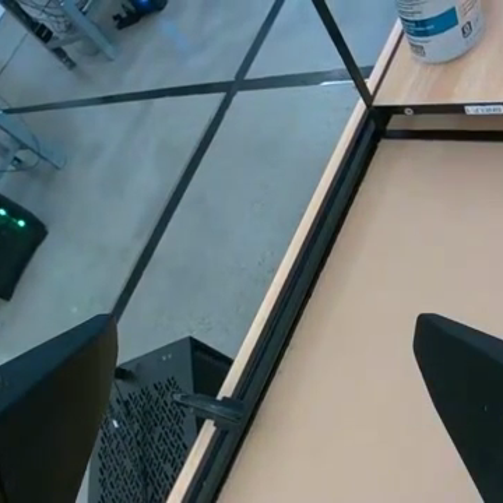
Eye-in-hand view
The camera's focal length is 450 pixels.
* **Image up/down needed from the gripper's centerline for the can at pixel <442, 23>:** up
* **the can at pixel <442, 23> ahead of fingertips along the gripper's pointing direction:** 30.9 cm
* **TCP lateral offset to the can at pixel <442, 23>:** right by 16.4 cm
